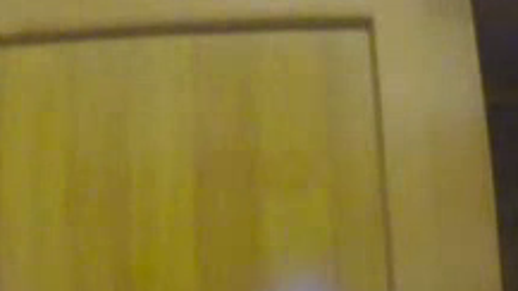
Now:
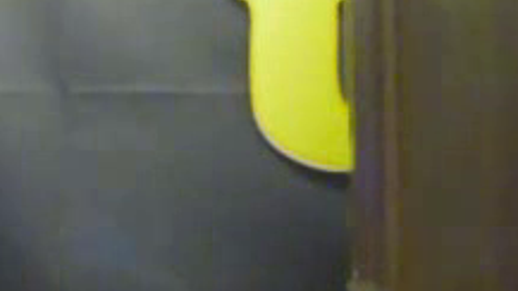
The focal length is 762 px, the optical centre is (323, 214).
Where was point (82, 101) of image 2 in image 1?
out of view
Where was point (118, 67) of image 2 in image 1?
out of view
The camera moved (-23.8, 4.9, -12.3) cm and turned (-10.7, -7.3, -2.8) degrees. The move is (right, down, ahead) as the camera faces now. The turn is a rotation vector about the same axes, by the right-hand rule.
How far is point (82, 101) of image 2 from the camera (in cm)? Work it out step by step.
Match in image 1: out of view, so can't triangulate
Depth by eye ≈ 89.4 cm
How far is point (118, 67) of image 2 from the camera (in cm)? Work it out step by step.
Match in image 1: out of view, so can't triangulate
Depth by eye ≈ 90.3 cm
